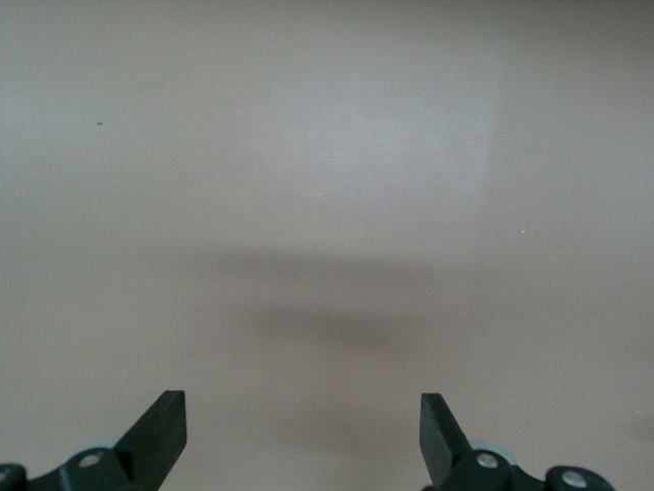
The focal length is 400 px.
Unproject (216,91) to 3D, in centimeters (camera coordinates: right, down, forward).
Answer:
(-14.6, -20.5, 53.1)

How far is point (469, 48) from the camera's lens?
1.648 feet

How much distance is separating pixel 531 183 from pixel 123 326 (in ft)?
2.000

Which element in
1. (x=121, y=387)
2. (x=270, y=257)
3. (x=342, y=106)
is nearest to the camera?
(x=342, y=106)

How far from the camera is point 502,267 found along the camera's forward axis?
538mm

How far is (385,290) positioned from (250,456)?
33.2 cm

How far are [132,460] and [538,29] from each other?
23.48 inches

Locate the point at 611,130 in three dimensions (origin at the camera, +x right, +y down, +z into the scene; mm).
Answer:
(363, -147, 504)

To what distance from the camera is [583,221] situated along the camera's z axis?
52.3 cm

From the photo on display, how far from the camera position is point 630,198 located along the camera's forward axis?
0.514 metres

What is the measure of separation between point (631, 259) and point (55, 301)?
2.678 feet

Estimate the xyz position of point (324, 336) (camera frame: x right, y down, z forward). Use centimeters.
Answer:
(-0.3, 13.0, 56.9)

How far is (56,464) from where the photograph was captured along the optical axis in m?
0.628

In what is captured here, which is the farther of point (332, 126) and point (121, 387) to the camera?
point (121, 387)

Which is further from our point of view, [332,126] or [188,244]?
[188,244]

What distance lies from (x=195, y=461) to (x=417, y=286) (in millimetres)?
437

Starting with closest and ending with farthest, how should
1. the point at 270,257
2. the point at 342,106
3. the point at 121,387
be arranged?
the point at 342,106, the point at 270,257, the point at 121,387

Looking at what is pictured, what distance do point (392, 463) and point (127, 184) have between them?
56.0 cm

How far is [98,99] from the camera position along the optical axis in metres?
0.543

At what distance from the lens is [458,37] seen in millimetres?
501

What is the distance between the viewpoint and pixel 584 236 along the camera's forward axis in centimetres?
52.5

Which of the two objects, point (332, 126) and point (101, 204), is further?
point (101, 204)

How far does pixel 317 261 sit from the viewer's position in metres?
0.554
